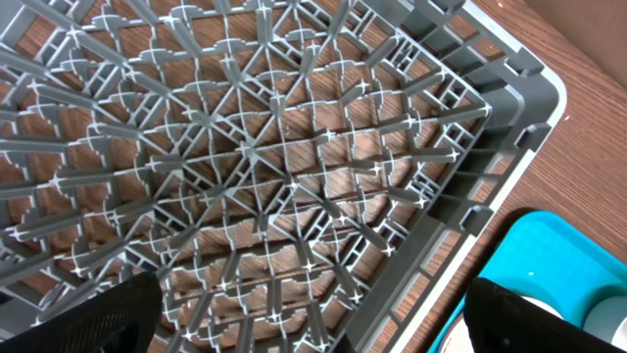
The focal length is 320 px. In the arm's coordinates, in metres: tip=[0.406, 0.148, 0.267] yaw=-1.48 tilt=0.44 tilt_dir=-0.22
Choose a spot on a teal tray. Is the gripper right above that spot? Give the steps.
Teal tray: pixel (549, 256)
Spot straight below the gripper: (279, 198)
Offset right in the picture ≈ 0.351 m
Offset up in the picture ≈ -0.079 m
Picture right, in the arm's axes = (cos(yaw), sin(yaw)) = (cos(-1.48), sin(-1.48)) = (0.091, -0.996)
Picture up, in the arm's axes = (-sin(yaw), cos(yaw)) = (0.996, 0.091)
Move = offset right * picture right + offset up * picture up = 0.351 * (0.091, -0.996) + (-0.079) * (0.996, 0.091) = (-0.047, -0.357) m
Goal = tip + move = (0.406, 0.148) + (-0.047, -0.357) = (0.359, -0.209) m
Length of the move = sqrt((-0.047)^2 + (-0.357)^2) = 0.360 m
Lined up (within 0.02 m)? 0.360 >= 0.02, so no
